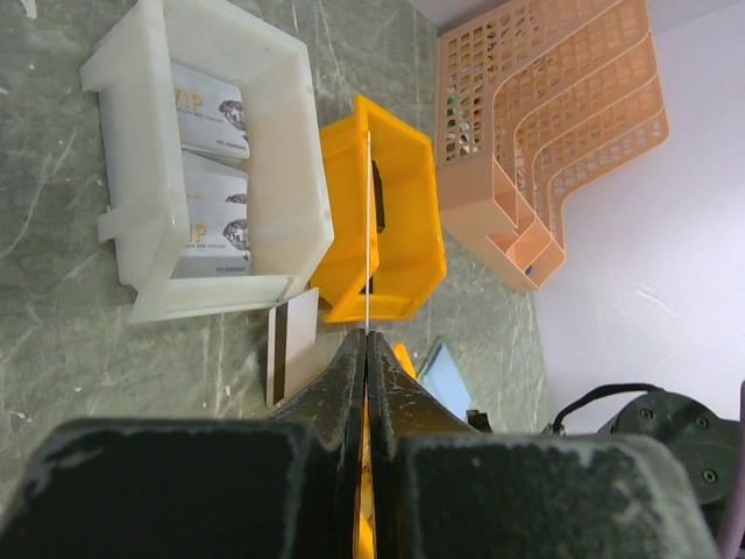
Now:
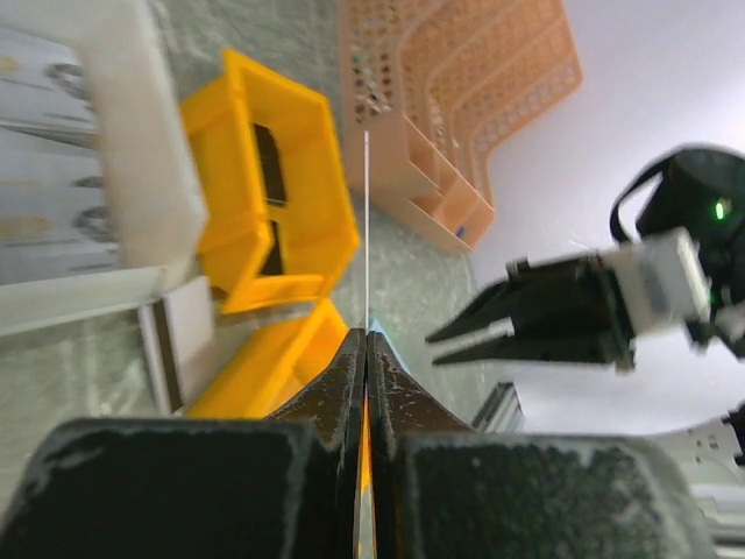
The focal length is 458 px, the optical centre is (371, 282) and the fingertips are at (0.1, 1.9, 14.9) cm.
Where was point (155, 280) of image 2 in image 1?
[283, 286]
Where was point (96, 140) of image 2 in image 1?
[246, 164]
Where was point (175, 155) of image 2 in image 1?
[312, 182]
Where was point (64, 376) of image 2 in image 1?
[201, 358]
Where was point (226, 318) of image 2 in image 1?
[324, 326]
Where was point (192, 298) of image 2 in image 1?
[305, 306]
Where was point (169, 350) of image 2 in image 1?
[282, 347]
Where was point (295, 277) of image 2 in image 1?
[387, 297]
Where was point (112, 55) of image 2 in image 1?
[271, 95]
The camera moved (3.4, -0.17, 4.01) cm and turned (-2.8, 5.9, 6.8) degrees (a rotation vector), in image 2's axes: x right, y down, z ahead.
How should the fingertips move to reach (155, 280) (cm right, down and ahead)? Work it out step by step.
Same point in image 1: (283, 286)
Lens distortion: small
Corrected for the turn = (283, 286) rotated by (2.8, -5.9, -6.8) degrees = (233, 277)
Shift in x = 233 - 155 = 78 px
Pixels from centre = 233 - 371 = -138 px
Depth = (focal length * move right - pixels from centre * move ahead) / shift = (458 * 3.4 - (-138) * 4.01) / 78 = (1557.2 - (-553.38)) / 78 = 2110.58 / 78 = 27.1 cm
Right of the camera = (x - centre x) * depth / focal length = (155 - 371) * 27.1 / 458 = -12.8 cm
Down from the camera = (y - centre y) * depth / focal length = (280 - 282) * 27.1 / 458 = -0.1 cm
From the fingertips = (right, down, depth) - fingertips = (-12.8, -0.1, 27.1) - (0.1, 1.9, 14.9) = (-12.9, -2.0, 12.2) cm
Between the fingers? no
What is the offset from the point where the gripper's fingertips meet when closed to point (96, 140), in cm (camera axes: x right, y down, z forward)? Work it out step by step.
Same point in image 1: (246, 164)
Lens distortion: small
Corrected for the turn = (246, 164) rotated by (2.8, -5.9, -6.8) degrees = (176, 154)
Shift in x = 176 - 96 = 80 px
Pixels from centre = 176 - 371 = -195 px
Depth = (focal length * move right - pixels from centre * move ahead) / shift = (458 * 3.4 - (-195) * 4.01) / 80 = (1557.2 - (-781.95)) / 80 = 2339.15 / 80 = 29.2 cm
Right of the camera ≈ -17.8 cm
Down from the camera ≈ -9.2 cm
From the fingertips = (right, down, depth) - fingertips = (-17.8, -9.2, 29.2) - (0.1, 1.9, 14.9) = (-17.9, -11.1, 14.3) cm
Between the fingers? no
